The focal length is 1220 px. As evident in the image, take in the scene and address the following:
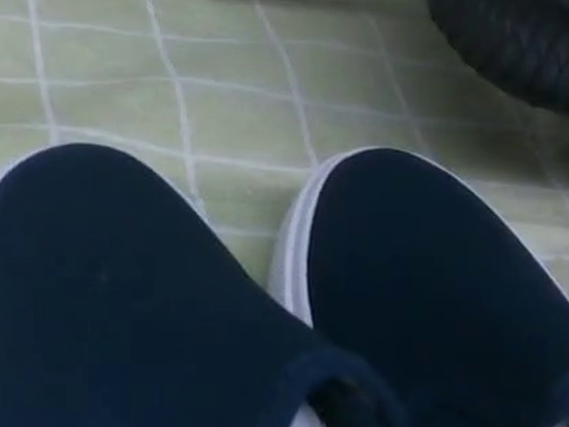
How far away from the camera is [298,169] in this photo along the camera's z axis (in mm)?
425

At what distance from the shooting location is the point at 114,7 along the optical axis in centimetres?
47.6

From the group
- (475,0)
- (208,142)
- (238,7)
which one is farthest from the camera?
(238,7)

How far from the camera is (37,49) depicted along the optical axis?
440 millimetres

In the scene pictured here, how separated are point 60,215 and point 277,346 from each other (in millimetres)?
99

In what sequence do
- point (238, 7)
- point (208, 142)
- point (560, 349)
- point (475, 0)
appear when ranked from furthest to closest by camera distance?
point (238, 7) → point (208, 142) → point (475, 0) → point (560, 349)

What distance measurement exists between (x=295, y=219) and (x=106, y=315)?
10.8 centimetres

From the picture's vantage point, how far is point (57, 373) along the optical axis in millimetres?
257

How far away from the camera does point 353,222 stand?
350mm

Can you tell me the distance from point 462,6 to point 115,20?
149mm

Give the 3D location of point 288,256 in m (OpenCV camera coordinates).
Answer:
(0.001, 0.012, 0.353)

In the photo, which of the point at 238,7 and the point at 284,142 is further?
the point at 238,7

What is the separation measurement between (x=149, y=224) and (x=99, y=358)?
5.4cm

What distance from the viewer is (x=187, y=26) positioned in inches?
18.84

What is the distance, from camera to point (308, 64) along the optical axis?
1.575ft

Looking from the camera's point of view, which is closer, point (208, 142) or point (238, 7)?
point (208, 142)

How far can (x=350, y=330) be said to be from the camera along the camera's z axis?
31.9 centimetres

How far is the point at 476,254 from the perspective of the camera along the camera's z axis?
328 millimetres

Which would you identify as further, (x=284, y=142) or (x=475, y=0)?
(x=284, y=142)

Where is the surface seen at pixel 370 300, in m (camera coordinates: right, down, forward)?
(0.023, 0.023, 0.322)

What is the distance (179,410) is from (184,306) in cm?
3.1

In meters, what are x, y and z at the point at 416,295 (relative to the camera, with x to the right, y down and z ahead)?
(0.033, 0.021, 0.311)

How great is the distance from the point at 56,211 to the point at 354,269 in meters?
0.084
